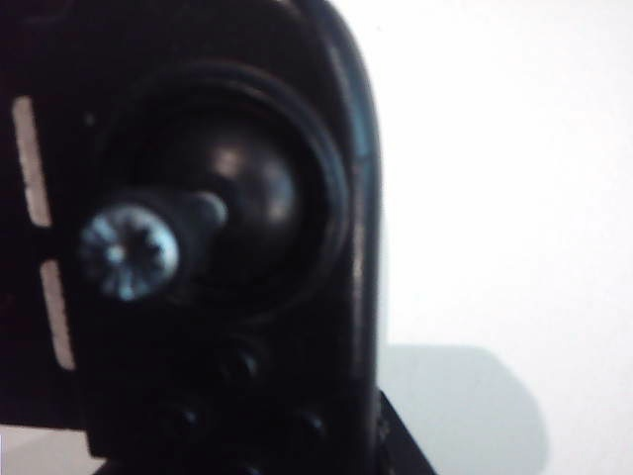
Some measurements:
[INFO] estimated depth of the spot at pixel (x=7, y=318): 76 millimeters
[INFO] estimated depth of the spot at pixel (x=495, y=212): 95 millimeters
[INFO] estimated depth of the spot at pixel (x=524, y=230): 95 millimeters
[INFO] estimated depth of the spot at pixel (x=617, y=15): 82 millimeters
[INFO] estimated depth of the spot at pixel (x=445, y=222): 97 millimeters
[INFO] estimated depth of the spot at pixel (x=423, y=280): 101 millimeters
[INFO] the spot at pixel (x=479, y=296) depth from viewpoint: 101 millimeters
